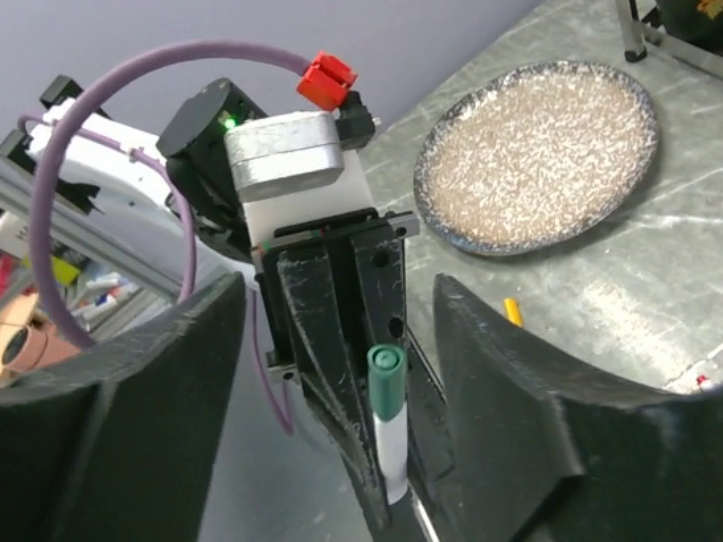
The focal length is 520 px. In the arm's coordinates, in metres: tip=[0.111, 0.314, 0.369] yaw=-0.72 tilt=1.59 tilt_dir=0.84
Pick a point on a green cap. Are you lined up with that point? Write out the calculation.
Green cap: pixel (387, 360)
Going straight down, the gripper lands at: (403, 341)
Offset right in the picture ~ -0.005 m
Offset up in the picture ~ -0.007 m
Picture right, in the arm's axes = (cos(yaw), sin(yaw)) = (cos(-0.72), sin(-0.72)) = (0.752, -0.659)
Picture up, in the arm's axes = (-sin(yaw), cos(yaw)) = (0.659, 0.752)
Move = offset right * picture right + offset up * picture up = -0.005 * (0.752, -0.659) + (-0.007) * (0.659, 0.752) = (-0.008, -0.002) m
New position = tip + move = (0.111, 0.314) + (-0.008, -0.002) = (0.103, 0.312) m
Distance to move = sqrt((-0.008)**2 + (-0.002)**2) = 0.008 m
Lined up (within 0.02 m)? 0.008 < 0.02, so yes
